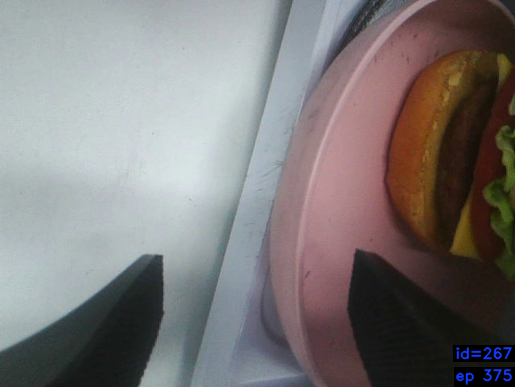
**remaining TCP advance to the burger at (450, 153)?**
Estimated 93 millimetres.

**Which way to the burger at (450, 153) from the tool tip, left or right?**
That's right.

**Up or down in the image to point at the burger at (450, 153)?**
Up, in its own frame.

